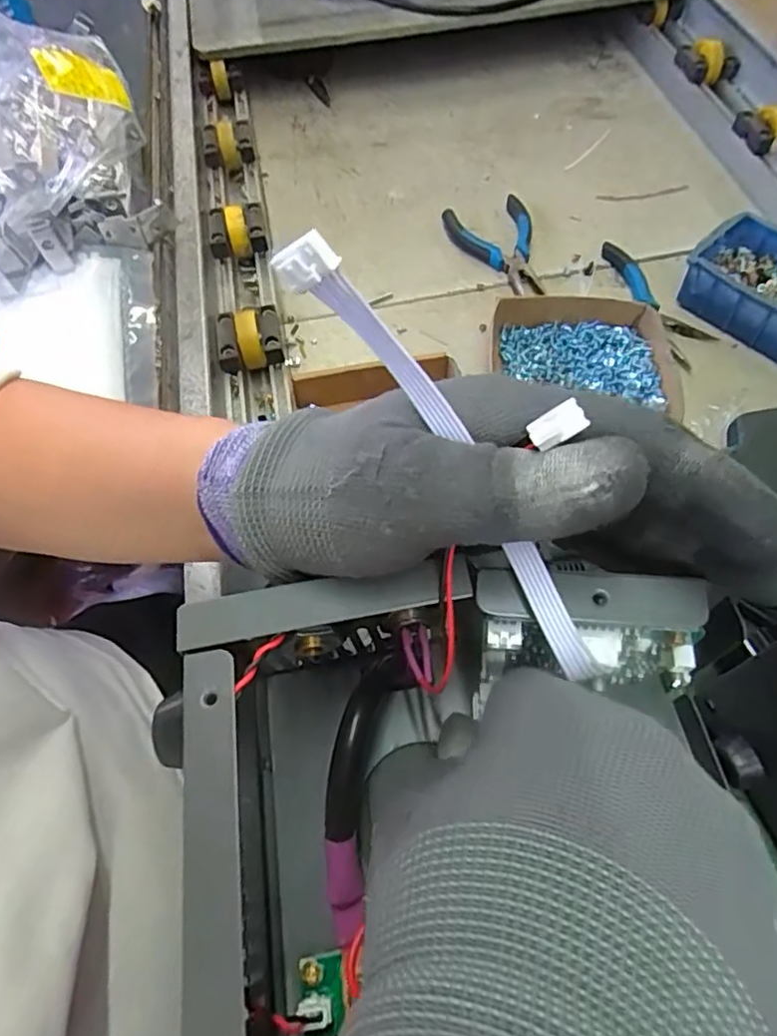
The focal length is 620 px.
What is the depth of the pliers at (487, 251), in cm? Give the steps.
Edges: (511, 194), (535, 295)
Physical size across the line of sight ~ 10.5 cm
Size in pixels = sqrt((535 - 511)**2 + (295 - 194)**2) = 104 px
Distance from the camera = focal length * physical size / size in pixels = 620 * 10.5 / 104 = 62.6 cm
